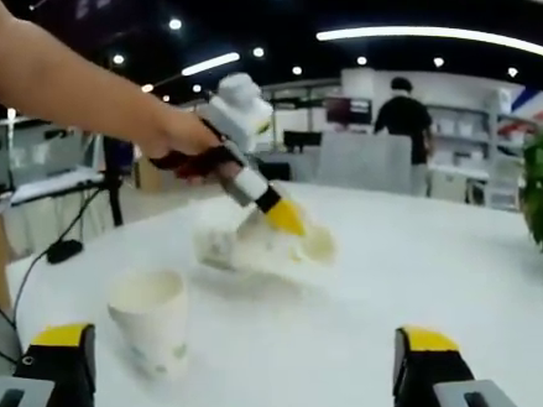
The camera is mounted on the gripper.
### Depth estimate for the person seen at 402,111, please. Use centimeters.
Approximately 202.9 cm.

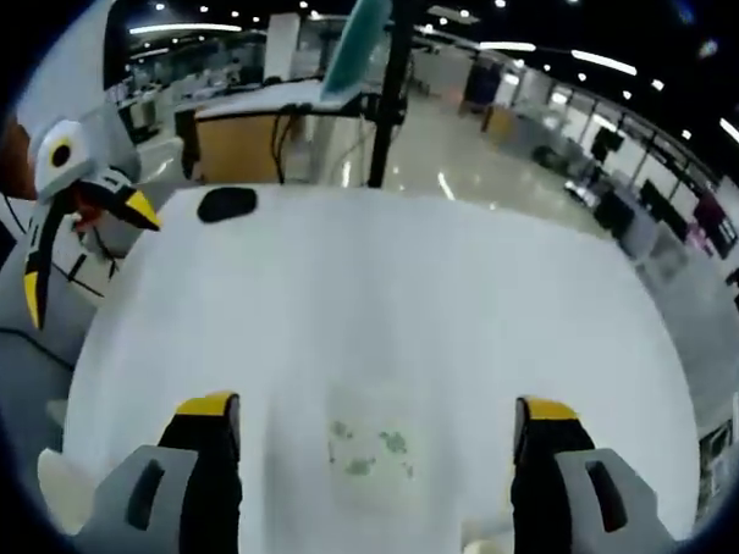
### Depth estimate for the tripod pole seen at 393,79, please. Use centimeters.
Approximately 40.0 cm.

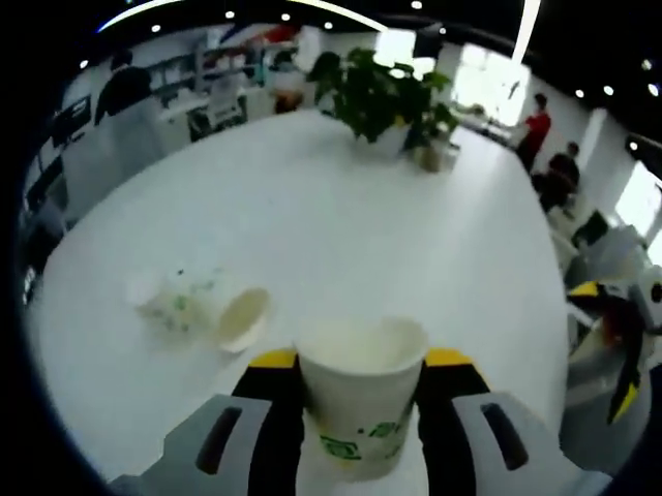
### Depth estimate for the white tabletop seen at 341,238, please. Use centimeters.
Approximately 33.4 cm.

